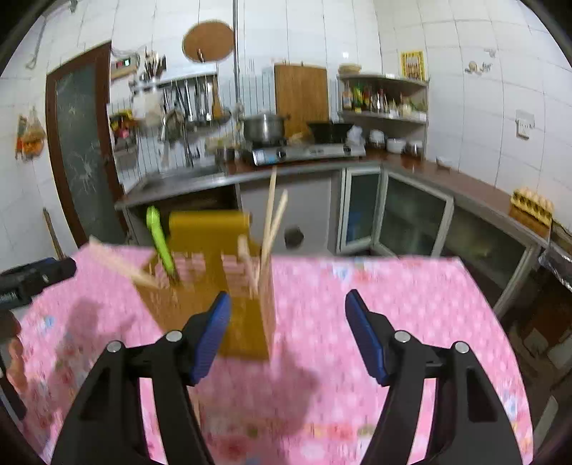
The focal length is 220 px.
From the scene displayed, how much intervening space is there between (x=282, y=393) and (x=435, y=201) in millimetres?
1129

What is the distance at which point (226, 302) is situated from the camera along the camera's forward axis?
10.7 cm

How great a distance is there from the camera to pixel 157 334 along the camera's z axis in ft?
0.89

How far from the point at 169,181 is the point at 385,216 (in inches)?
52.43

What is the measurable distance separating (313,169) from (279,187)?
0.20 meters

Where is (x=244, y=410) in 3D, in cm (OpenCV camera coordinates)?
(-4.9, 19.9, 18.9)

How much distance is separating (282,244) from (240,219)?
1103 millimetres

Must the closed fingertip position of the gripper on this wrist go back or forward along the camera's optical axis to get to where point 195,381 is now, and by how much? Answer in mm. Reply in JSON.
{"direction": "back", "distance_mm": 71}

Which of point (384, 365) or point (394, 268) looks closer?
point (384, 365)

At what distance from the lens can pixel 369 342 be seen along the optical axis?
7.4 cm

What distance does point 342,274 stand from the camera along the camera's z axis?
0.39 metres

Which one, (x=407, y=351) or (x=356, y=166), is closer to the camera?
(x=407, y=351)

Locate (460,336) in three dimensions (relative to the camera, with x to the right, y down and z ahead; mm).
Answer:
(273, 159, 238)

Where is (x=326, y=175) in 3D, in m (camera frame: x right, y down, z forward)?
(0.229, -0.341, 1.219)

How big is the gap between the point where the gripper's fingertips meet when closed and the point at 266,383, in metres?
0.17

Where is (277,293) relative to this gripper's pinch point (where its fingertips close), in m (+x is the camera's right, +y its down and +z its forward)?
(-0.016, 0.059, 0.224)

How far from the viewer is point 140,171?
1246 millimetres

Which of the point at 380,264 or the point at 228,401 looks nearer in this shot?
the point at 228,401

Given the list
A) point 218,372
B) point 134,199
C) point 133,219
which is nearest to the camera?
point 218,372

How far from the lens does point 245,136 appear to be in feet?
3.85

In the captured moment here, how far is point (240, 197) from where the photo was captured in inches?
40.81

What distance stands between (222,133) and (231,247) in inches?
52.84

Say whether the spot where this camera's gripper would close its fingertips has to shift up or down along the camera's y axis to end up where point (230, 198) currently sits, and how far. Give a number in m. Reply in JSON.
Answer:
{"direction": "up", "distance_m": 0.228}

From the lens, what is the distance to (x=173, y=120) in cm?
102.0

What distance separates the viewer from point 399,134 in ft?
5.15

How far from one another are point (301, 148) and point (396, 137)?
1089 millimetres

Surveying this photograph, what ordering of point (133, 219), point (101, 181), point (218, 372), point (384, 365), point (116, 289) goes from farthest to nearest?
point (101, 181), point (133, 219), point (116, 289), point (218, 372), point (384, 365)
